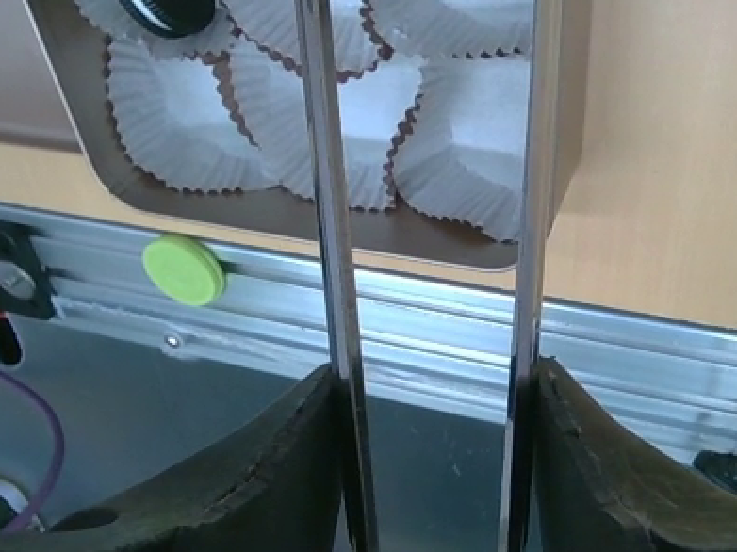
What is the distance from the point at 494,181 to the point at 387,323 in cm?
11.4

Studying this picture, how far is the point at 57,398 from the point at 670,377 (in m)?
0.437

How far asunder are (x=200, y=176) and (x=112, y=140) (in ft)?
0.119

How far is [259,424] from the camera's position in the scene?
110mm

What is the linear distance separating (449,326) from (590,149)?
0.124m

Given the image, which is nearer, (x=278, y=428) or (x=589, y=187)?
(x=278, y=428)

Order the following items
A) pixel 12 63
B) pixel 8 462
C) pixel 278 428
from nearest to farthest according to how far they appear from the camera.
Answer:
pixel 278 428 → pixel 12 63 → pixel 8 462

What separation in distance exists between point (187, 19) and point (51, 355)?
332 mm

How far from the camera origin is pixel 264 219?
302mm

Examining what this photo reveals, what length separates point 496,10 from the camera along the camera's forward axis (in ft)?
0.810

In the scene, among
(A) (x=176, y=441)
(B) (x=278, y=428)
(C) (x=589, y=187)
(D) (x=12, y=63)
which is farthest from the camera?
(A) (x=176, y=441)

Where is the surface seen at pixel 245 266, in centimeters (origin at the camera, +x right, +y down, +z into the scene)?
(-6.2, -0.5, 39.7)

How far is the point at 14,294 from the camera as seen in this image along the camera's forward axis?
1.609 feet

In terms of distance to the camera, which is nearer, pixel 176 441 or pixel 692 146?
pixel 692 146

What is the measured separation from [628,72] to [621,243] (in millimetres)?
73

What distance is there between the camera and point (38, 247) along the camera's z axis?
46.4 cm

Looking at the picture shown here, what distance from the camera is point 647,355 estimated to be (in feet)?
1.057

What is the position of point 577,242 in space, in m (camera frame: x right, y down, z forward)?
(0.086, -0.014, 0.300)

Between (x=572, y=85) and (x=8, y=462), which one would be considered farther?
(x=8, y=462)

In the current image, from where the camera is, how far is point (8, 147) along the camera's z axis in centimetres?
41.3

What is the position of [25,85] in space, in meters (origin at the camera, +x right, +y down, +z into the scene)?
(-0.162, -0.091, 0.376)

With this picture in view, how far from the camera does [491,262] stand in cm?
25.6

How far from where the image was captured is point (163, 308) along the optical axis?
0.448 metres
